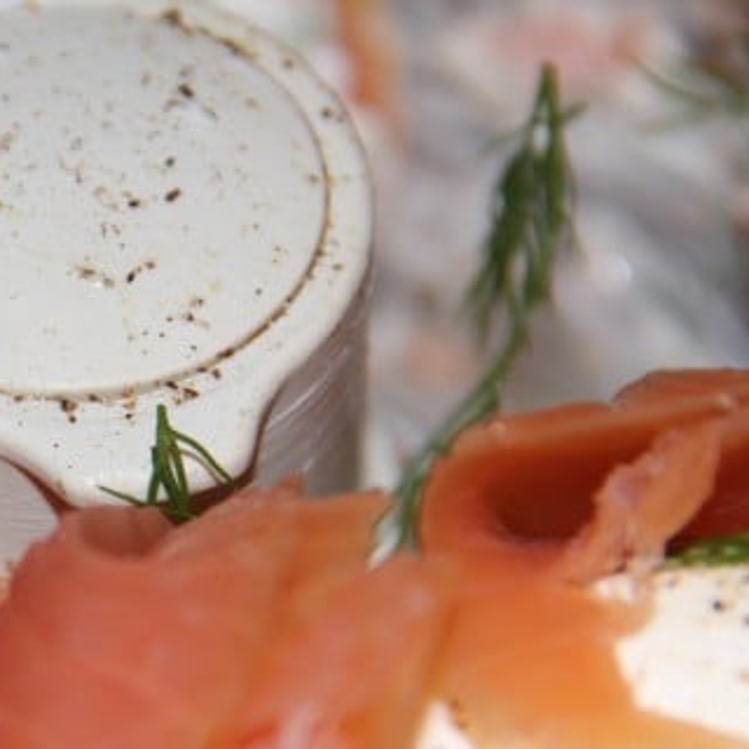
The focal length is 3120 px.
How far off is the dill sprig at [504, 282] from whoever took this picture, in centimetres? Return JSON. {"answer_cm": 27.1}
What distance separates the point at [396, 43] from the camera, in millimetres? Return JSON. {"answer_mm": 297}
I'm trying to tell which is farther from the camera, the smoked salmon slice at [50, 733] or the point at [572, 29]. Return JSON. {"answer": "point at [572, 29]"}
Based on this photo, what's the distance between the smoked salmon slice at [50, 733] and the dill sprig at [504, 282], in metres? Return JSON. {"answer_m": 0.095}
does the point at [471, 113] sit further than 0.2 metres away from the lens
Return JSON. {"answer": true}
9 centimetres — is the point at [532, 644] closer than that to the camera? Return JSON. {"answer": false}
